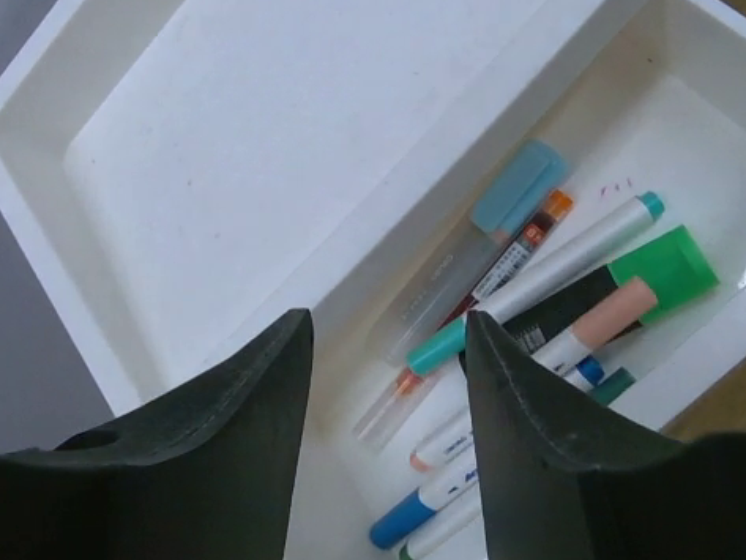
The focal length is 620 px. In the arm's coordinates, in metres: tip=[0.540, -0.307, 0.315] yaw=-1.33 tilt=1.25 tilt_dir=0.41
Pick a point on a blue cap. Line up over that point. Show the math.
Blue cap: at (407, 515)
Spot straight below the gripper: (469, 353)
Gap right in the picture ≈ -0.060 m
Gap up in the picture ≈ -0.054 m
Picture right, in the arm's axes = (cos(yaw), sin(yaw)) = (cos(-1.33), sin(-1.33)) = (0.238, -0.971)
Picture up, in the arm's axes = (-sin(yaw), cos(yaw)) = (0.971, 0.238)
Move = gap right × picture right + gap up × picture up = -0.060 × (0.238, -0.971) + (-0.054) × (0.971, 0.238) = (-0.067, 0.045) m
Target = tip + move = (0.540, -0.307) + (-0.067, 0.045) = (0.473, -0.262) m
Distance to move = √((-0.067)² + 0.045²) = 0.081 m
Already lined up (within 0.02 m)? 0.081 ≥ 0.02, so no
